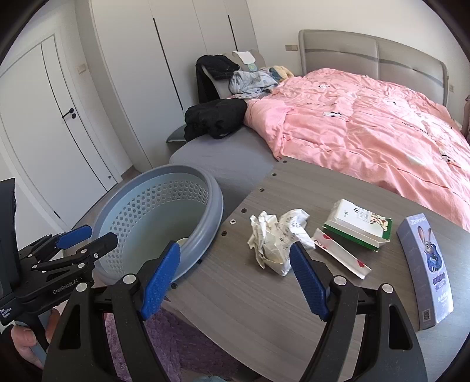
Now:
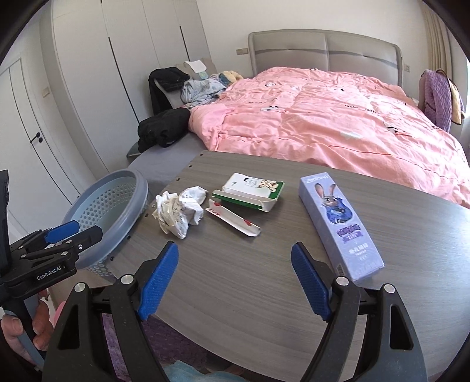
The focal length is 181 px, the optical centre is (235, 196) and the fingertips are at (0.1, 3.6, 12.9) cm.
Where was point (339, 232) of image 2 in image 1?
[434, 281]
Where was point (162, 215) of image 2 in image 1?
[263, 246]
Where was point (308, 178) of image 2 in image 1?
[412, 219]
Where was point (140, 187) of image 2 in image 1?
[215, 195]
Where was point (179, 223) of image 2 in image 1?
[288, 261]
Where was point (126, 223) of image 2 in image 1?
[201, 242]
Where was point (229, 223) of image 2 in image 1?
[339, 261]
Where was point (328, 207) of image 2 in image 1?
[428, 254]
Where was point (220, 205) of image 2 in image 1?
[330, 239]
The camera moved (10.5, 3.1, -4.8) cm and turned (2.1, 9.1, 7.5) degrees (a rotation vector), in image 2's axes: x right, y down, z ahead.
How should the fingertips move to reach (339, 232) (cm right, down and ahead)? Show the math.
Same point in image 1: (434, 281)
Lens distortion: too large to triangulate
Depth ≈ 16.2 cm
Right of the camera ≈ 10.8 cm
Down from the camera ≈ 3.7 cm
Offset = (right, down, depth) − fingertips = (10.8, 3.7, 16.2) − (0.1, 3.6, 12.9) = (10.7, 0.1, 3.3) cm
Would closing now pinch that exact spot? no
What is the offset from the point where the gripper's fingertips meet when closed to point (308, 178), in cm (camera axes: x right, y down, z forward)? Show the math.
Same point in image 1: (412, 219)
Lens distortion: too large to triangulate
Depth ≈ 22.7 cm
Right of the camera ≈ 9.7 cm
Down from the camera ≈ -2.5 cm
Offset = (right, down, depth) − fingertips = (9.7, -2.5, 22.7) − (0.1, 3.6, 12.9) = (9.6, -6.1, 9.8) cm
Would closing now pinch that exact spot? no
